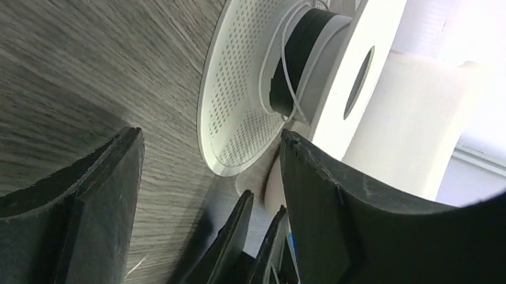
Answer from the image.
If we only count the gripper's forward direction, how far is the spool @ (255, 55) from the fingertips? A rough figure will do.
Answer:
0.09 meters.
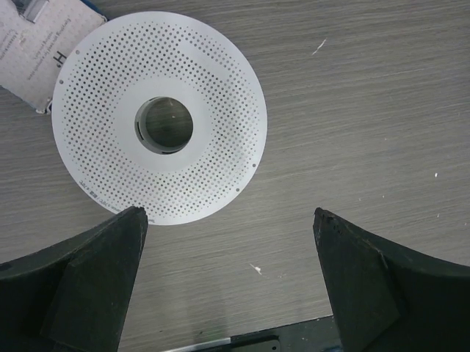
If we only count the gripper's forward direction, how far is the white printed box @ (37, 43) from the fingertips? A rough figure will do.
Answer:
0.19 meters.
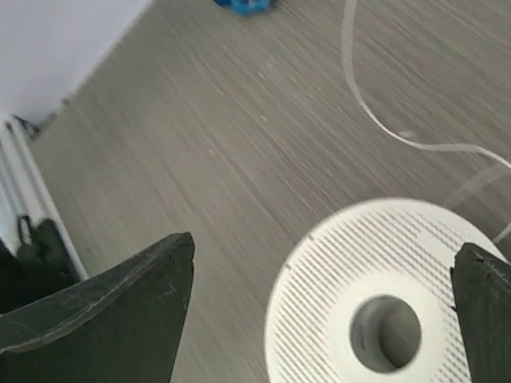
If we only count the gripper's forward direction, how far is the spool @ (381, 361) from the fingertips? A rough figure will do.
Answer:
0.07 meters.
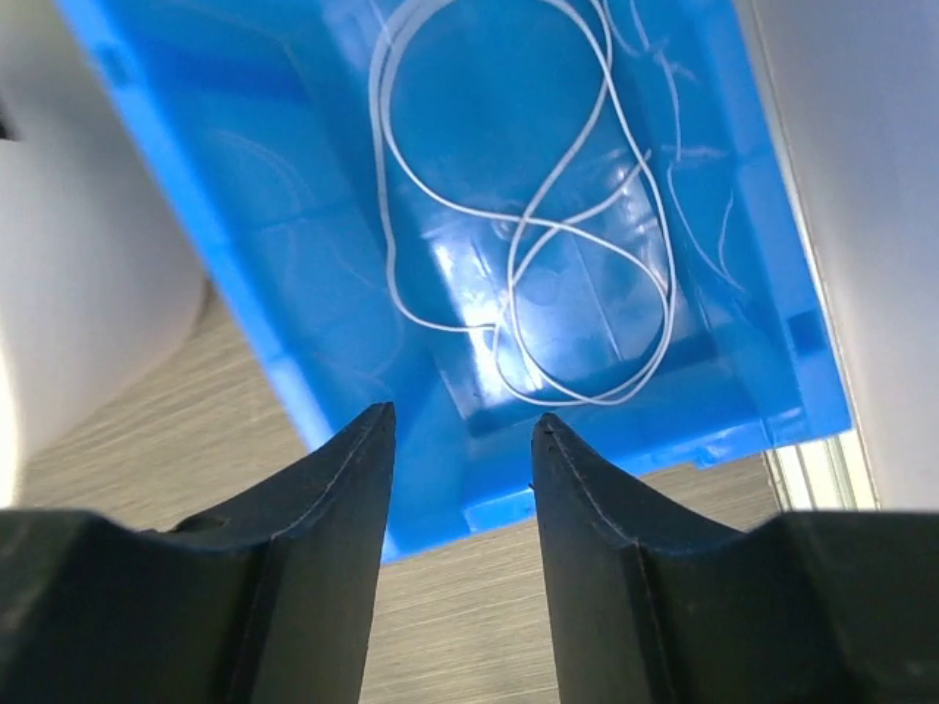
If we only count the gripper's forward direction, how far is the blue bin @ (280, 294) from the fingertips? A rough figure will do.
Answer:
0.05 meters.
